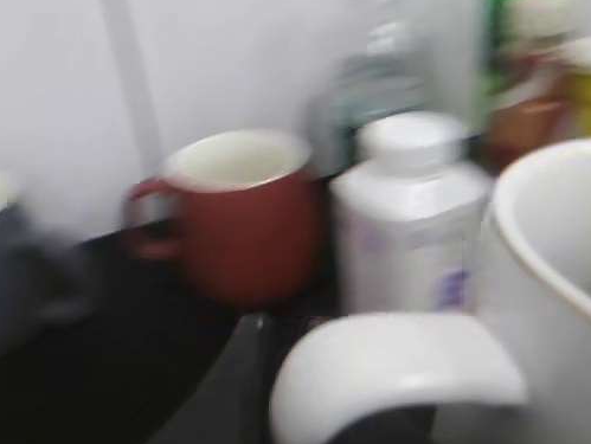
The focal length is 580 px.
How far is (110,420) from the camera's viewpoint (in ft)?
0.88

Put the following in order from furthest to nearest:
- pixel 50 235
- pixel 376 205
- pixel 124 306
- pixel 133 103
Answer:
pixel 133 103 > pixel 124 306 > pixel 50 235 > pixel 376 205

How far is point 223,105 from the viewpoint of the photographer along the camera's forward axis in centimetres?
41.2

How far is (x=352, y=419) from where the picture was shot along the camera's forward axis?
0.240ft

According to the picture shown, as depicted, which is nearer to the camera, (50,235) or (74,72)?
(50,235)

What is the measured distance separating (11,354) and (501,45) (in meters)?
0.31

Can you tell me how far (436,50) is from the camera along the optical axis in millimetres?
475

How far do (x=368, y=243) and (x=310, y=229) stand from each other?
0.07 m

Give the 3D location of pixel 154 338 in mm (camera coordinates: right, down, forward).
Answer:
(-76, 62, 314)

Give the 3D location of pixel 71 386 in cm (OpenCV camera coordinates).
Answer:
(-11.0, 8.1, 28.7)

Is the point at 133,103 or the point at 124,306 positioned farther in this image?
the point at 133,103

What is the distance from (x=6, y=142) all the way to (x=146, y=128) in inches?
3.45

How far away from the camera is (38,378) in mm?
293

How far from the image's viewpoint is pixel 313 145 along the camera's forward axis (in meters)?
0.46

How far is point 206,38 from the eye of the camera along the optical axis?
0.39 metres

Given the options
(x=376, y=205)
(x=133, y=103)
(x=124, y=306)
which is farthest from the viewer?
(x=133, y=103)

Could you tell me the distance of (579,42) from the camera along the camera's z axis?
1.655 ft

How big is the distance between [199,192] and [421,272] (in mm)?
119

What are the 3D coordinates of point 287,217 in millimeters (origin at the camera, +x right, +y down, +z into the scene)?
(-5, -3, 315)

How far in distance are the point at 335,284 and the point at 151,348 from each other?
111 mm

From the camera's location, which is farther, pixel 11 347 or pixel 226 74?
pixel 226 74

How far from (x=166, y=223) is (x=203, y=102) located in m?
0.09

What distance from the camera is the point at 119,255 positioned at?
0.39 metres
